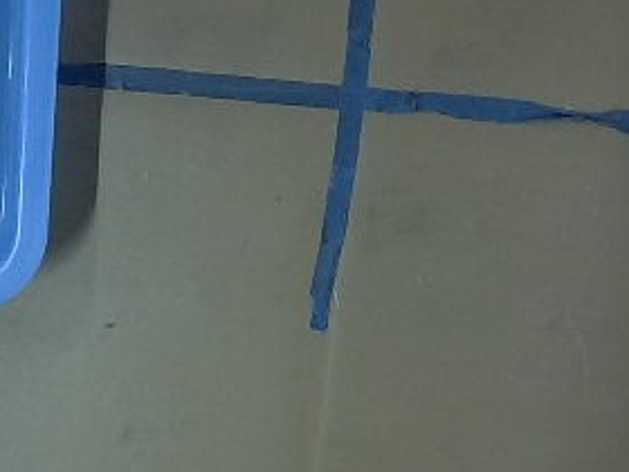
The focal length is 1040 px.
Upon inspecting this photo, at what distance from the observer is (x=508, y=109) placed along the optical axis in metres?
0.441

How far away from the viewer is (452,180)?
1.465 feet

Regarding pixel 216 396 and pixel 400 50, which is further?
pixel 216 396

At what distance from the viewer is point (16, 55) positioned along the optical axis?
1.399 feet

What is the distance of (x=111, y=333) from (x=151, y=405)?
38 millimetres

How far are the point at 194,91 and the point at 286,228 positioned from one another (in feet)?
0.230

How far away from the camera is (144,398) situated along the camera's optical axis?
1.521ft

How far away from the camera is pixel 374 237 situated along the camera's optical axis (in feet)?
1.478

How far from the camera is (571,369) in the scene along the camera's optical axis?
468mm

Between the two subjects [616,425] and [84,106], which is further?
[616,425]

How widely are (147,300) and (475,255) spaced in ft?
0.465

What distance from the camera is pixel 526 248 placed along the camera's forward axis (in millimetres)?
454

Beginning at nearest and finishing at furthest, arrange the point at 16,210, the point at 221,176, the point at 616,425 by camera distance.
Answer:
1. the point at 16,210
2. the point at 221,176
3. the point at 616,425

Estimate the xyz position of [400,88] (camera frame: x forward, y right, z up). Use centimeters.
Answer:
(43.7, 3.5, 6.0)

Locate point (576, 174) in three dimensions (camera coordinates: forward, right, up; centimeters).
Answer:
(44.8, 10.7, 2.5)

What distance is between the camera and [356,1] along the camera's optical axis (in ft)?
1.404

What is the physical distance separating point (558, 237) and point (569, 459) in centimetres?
10.2

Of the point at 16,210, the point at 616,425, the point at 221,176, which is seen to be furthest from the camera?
the point at 616,425

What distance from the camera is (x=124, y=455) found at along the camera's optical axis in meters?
0.469

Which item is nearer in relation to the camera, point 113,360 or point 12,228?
point 12,228

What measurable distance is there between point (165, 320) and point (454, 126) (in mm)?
148

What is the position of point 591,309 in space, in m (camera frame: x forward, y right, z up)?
(0.462, 0.117, -0.031)

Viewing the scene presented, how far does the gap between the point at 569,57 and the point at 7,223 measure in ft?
0.792
